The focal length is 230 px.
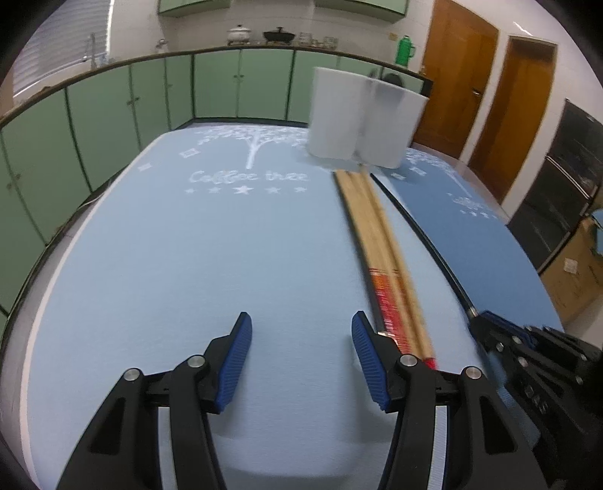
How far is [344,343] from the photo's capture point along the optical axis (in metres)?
0.129

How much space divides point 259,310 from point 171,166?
22.5cm

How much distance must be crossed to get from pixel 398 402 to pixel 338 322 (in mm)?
79

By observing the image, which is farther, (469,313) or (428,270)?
(428,270)

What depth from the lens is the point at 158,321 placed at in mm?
120

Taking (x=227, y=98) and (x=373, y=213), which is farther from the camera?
(x=227, y=98)

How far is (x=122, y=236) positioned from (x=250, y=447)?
0.190 metres

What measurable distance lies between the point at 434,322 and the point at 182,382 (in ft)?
0.528

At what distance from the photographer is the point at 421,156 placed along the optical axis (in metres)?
0.377

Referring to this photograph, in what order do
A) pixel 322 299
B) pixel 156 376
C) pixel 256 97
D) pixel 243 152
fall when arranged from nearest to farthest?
pixel 156 376
pixel 322 299
pixel 243 152
pixel 256 97

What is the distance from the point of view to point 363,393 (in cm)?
10.9

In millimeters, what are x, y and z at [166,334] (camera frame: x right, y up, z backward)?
(-81, -47, -116)

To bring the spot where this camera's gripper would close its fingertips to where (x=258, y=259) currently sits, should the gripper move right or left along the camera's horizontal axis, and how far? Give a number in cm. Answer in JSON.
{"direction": "left", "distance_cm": 3.1}

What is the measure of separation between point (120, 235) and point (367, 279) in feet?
0.698

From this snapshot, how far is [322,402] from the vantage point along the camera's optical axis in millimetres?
105

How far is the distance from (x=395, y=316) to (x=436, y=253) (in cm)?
9.1

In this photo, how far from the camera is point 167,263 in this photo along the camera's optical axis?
0.490ft

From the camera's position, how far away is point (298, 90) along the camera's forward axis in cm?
161.1

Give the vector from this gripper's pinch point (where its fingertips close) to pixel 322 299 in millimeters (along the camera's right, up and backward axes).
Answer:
(14, 6, -17)

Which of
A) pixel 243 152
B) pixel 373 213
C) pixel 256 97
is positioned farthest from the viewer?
pixel 256 97

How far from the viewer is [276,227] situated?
188mm

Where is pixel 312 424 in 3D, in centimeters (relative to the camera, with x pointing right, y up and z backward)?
(0.6, -8.7, -9.6)

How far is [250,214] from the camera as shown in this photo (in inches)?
7.68

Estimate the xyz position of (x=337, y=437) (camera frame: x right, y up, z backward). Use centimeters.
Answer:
(1.8, -9.4, -9.1)

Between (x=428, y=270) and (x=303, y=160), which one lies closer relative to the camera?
(x=428, y=270)

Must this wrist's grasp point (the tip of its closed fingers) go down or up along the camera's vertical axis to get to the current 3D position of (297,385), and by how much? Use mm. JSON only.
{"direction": "down", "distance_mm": 34}

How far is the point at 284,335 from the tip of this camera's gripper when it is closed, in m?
0.015
